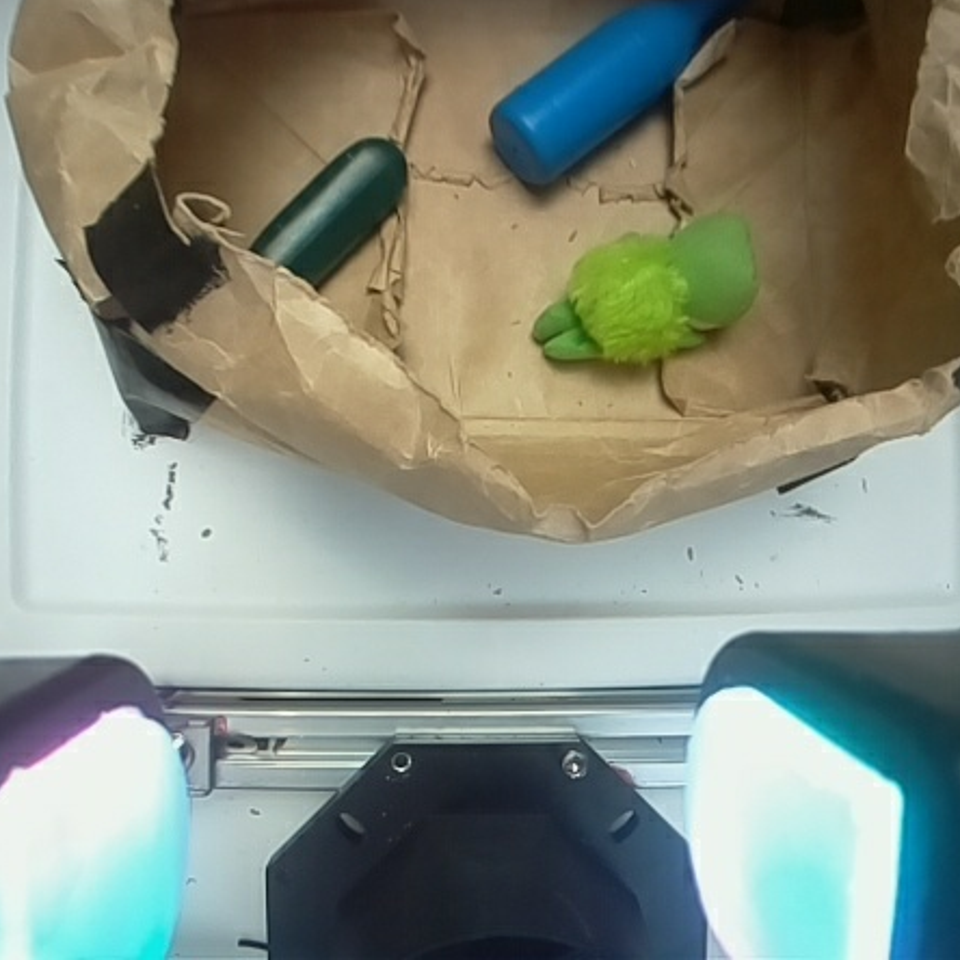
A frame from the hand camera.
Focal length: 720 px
<question>How wide does the hand have to open to take the green animal in inches?</question>
<answer>~1.7 in</answer>
<question>Please tell me the depth of the green animal as seen from the camera. [inches]</question>
<answer>~9.1 in</answer>
<question>What does the green animal measure lengthwise in inches?</question>
<answer>~2.9 in</answer>
<question>How far back from the lens is the blue bottle in inches?</question>
<answer>~9.6 in</answer>
<question>Not the pixel distance, the real one: how far is the green animal at pixel x=645, y=299 from the blue bottle at pixel x=567, y=111 in inches?</question>
<answer>~2.9 in</answer>
